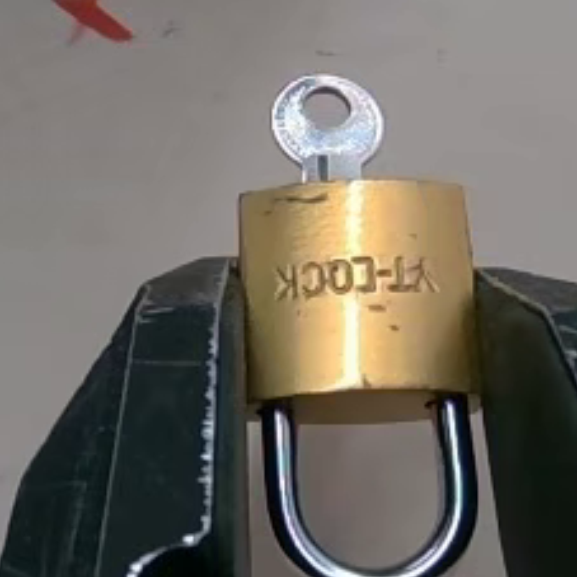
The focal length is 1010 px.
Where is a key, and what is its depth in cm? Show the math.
Pixel: (326, 128)
Endpoints: (273, 127), (382, 127)
Span in pixels = 382 - 273 = 109 px
Real span: about 1.2 cm
Distance from the camera = focal length * real span / span in pixels = 1010 * 1.2 / 109 = 11.1 cm
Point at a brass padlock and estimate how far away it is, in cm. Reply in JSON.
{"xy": [359, 293], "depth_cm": 9.3}
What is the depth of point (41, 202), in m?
0.143
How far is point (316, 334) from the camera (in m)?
0.093
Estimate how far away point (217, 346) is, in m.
0.082
